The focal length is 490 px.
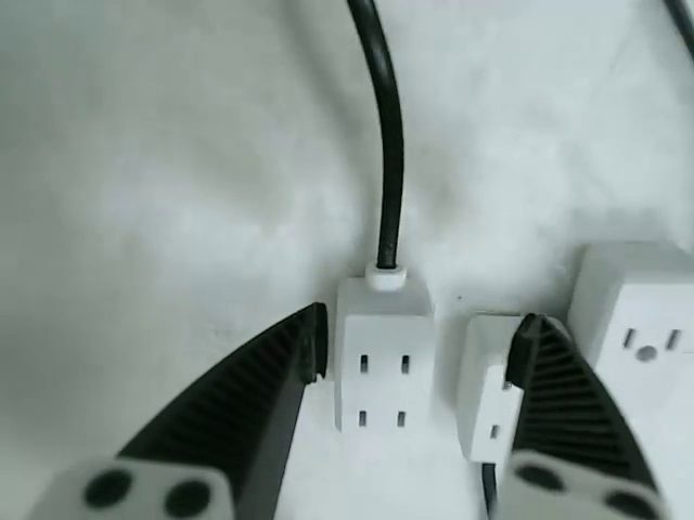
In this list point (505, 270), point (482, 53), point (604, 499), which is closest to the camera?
point (604, 499)

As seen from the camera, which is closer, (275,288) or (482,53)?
(482,53)

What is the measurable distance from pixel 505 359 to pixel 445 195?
0.050 m

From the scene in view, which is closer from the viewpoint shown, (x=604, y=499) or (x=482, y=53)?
(x=604, y=499)

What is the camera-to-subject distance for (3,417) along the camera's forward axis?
19.3 cm

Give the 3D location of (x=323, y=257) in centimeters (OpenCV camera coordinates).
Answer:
(-1.0, -0.1, 15.2)

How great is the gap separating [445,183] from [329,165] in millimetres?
33

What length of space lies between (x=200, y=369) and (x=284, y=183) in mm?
80

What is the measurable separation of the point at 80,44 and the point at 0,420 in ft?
0.512

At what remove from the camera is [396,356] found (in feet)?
0.456

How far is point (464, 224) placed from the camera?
0.473ft

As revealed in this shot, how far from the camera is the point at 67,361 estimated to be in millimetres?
177

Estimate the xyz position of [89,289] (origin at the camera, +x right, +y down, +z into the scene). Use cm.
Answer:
(-8.8, 1.0, 16.1)

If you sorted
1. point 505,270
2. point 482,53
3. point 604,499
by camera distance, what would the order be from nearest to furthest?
point 604,499, point 482,53, point 505,270

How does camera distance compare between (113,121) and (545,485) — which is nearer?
(545,485)

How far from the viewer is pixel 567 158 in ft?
0.437

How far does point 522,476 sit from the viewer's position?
0.076m

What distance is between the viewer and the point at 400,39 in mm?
120

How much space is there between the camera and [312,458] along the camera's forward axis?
0.198 meters

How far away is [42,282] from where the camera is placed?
0.160 meters

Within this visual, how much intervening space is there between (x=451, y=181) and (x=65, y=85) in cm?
10.6

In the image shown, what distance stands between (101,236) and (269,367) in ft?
0.264

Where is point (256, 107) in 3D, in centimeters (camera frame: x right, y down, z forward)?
(-2.7, -4.0, 13.0)
